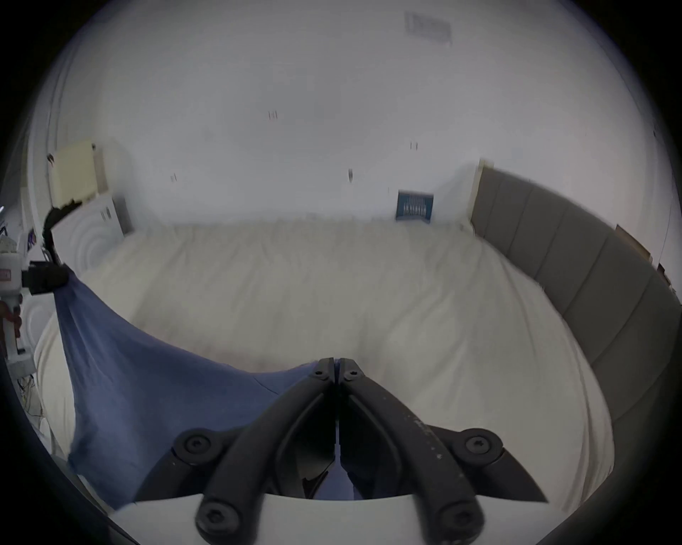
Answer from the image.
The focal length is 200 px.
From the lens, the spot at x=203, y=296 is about 0.421 metres away.
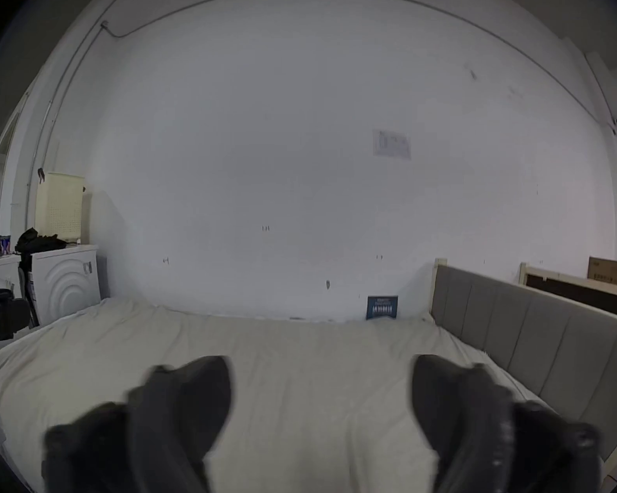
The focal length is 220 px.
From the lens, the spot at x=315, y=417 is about 0.427 metres away.
